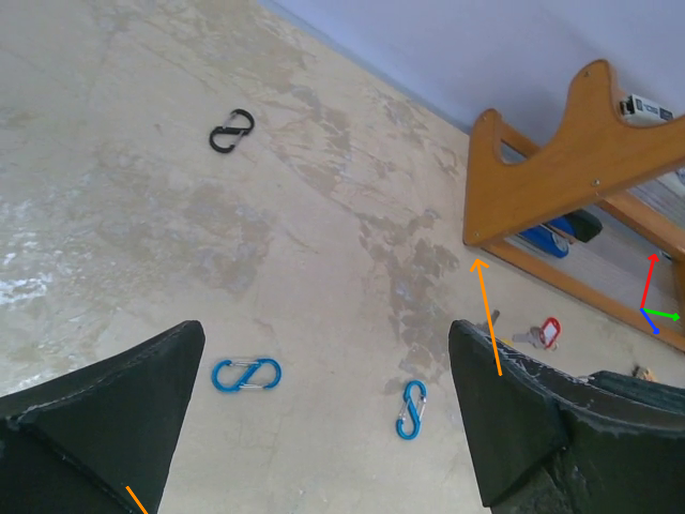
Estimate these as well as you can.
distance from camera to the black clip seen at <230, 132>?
357mm

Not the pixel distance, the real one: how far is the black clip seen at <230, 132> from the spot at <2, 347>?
223mm

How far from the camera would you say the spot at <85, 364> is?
262mm

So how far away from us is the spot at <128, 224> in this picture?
298mm

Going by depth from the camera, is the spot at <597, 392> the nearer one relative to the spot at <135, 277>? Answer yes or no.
yes

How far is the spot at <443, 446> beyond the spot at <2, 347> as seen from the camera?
135mm

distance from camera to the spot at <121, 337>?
276mm

